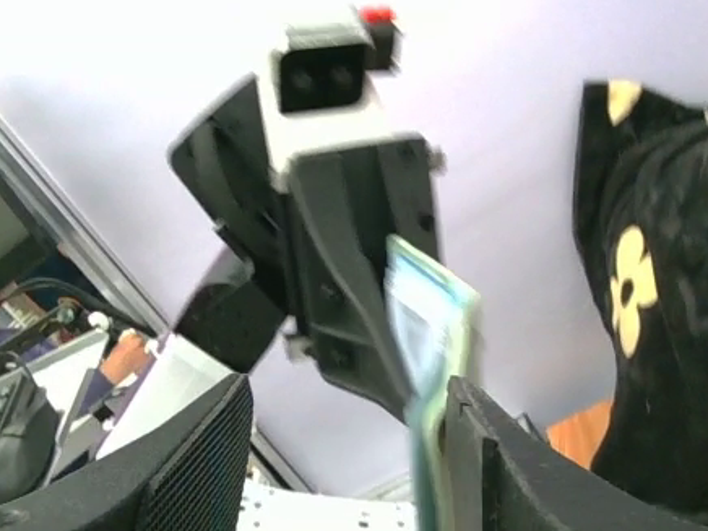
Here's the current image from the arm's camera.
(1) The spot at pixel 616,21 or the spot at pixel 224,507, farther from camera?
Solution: spot at pixel 616,21
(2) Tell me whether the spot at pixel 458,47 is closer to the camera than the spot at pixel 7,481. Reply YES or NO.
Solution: NO
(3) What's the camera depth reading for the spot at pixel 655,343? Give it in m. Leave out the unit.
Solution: 0.575
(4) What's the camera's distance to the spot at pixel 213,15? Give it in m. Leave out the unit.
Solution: 0.695
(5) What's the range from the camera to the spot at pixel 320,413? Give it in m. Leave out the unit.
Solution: 0.855
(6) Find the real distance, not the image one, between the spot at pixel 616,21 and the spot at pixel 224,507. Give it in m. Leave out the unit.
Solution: 0.673
